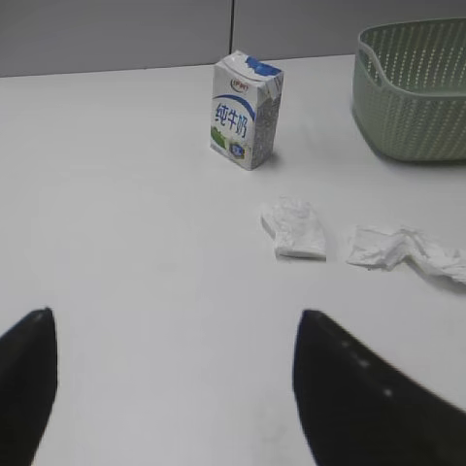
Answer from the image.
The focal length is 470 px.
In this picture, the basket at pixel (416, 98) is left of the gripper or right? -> Right.
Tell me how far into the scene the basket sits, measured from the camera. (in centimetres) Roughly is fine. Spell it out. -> Forty-six centimetres.
